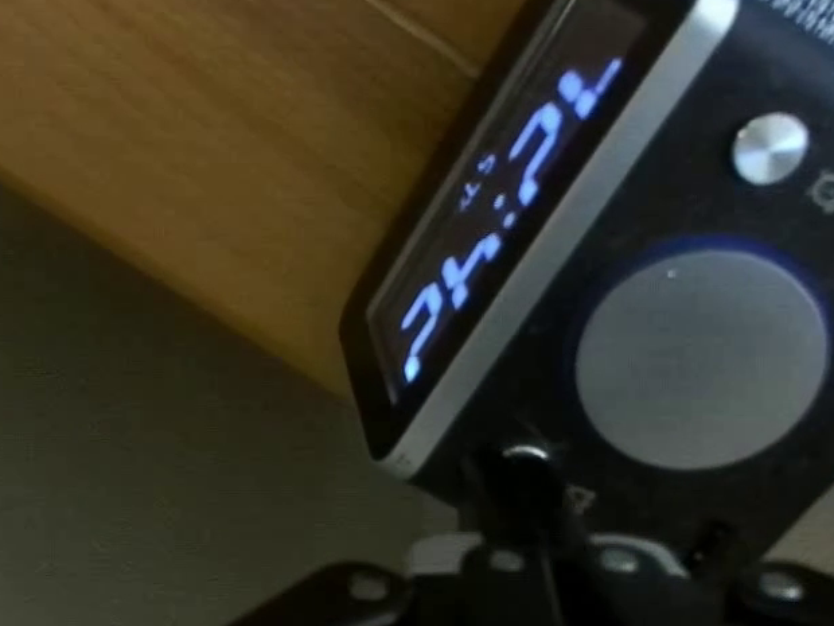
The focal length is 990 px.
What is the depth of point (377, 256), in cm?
22.4
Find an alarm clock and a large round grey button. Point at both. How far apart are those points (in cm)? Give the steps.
Alarm clock: at (705, 249), depth ≈ 15.3 cm
Large round grey button: at (705, 337), depth ≈ 15.9 cm
Difference in the image plane ≈ 1.3 cm
Depth difference = 15.9 − 15.3 = 0.6 cm
Distance = √(difference in the image plane² + depth difference²) = √(1.3² + 0.6²) = 1.4 cm
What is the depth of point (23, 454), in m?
0.505
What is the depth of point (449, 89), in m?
0.212
